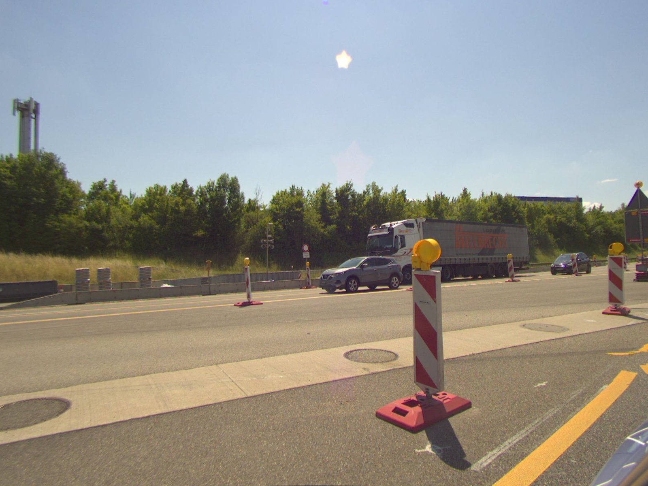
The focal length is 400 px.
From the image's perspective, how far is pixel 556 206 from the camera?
78681 mm

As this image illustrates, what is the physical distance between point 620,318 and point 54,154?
5169cm

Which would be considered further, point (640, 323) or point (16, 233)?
point (16, 233)

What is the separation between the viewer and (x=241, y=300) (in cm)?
1491

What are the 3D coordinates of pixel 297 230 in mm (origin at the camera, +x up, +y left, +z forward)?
(1566, 3517, 52693)

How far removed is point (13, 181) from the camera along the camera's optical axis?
137ft

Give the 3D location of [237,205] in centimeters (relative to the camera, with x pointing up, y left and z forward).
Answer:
(471, 1115, 5184)

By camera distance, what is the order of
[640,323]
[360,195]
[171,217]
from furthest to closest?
[360,195] → [171,217] → [640,323]

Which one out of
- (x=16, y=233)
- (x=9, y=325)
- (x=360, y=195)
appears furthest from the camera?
(x=360, y=195)

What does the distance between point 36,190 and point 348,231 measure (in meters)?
36.7

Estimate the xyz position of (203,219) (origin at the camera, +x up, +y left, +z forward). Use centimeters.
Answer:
(286, 1535, 5112)

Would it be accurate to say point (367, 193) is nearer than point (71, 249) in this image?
No

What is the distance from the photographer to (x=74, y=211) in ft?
147

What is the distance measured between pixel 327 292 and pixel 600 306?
10.3m

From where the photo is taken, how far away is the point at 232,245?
51.5 metres

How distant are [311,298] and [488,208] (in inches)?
2208

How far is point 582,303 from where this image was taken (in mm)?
10352

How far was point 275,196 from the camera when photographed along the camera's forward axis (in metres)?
57.4

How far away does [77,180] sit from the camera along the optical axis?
50230 mm

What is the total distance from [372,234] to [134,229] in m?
33.2

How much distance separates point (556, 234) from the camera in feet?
254

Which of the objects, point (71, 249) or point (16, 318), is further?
point (71, 249)

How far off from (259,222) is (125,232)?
16.1m
